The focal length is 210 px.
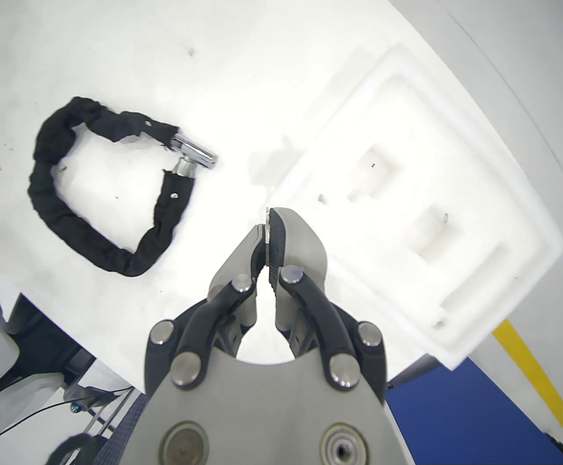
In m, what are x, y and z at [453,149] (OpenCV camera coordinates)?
(0.174, -0.068, 0.190)

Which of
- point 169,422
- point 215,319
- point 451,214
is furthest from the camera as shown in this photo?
point 451,214

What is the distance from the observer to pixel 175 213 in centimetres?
23.9

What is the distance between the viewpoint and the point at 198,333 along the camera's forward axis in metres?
0.065

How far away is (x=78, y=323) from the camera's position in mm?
284

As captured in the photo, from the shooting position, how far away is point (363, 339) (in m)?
0.066

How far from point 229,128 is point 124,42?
151mm

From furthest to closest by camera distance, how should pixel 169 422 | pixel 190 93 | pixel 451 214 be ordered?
pixel 190 93 > pixel 451 214 > pixel 169 422

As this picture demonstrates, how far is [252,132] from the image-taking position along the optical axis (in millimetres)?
232

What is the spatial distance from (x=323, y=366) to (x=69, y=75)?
0.368m

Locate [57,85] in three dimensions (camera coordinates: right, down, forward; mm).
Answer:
(-255, -160, 225)

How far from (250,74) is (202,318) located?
24.2cm

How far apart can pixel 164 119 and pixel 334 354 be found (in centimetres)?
26.9

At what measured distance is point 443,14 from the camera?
710 millimetres

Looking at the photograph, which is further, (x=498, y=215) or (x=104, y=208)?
(x=104, y=208)

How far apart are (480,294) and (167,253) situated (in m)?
0.370

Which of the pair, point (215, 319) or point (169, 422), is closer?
point (169, 422)

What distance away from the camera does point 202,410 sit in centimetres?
4.8

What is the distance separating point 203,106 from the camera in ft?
0.747

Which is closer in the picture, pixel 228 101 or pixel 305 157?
pixel 305 157

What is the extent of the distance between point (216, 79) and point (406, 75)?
0.614ft

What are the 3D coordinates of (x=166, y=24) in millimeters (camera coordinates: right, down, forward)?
(-115, -211, 213)

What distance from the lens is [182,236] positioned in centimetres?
25.5
